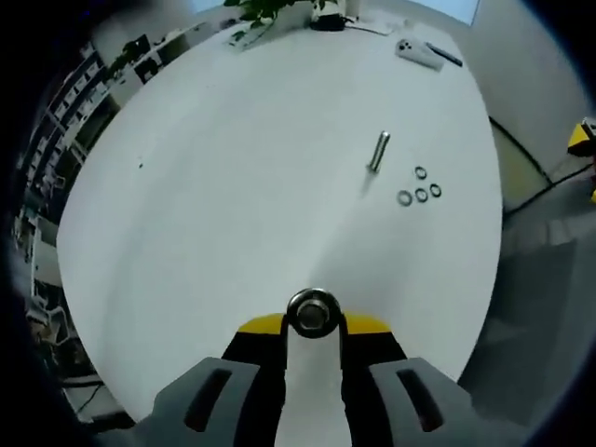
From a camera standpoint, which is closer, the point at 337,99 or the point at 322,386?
the point at 322,386

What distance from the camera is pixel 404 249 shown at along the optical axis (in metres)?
0.191

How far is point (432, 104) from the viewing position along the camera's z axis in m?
0.266

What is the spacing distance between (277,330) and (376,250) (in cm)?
14.0

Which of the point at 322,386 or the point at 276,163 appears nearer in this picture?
the point at 322,386

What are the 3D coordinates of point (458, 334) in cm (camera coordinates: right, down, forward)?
(17.1, 12.5, 15.5)

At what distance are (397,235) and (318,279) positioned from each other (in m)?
0.095

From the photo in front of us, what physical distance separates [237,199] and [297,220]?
0.077 m

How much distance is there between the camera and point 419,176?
8.54 inches

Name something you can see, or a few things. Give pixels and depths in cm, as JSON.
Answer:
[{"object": "small silver steel washer", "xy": [399, 198], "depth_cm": 20.9}]

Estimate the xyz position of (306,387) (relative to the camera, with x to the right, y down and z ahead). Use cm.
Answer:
(-0.4, 16.4, 15.2)

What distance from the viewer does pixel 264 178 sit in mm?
225

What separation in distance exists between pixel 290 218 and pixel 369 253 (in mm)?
90

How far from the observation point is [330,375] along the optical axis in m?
0.156

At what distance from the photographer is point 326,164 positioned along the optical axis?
22.7 centimetres

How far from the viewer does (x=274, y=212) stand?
0.692 ft

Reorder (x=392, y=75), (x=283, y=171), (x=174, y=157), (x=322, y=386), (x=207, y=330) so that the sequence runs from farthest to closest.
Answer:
1. (x=392, y=75)
2. (x=174, y=157)
3. (x=283, y=171)
4. (x=207, y=330)
5. (x=322, y=386)

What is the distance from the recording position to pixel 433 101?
0.270 m
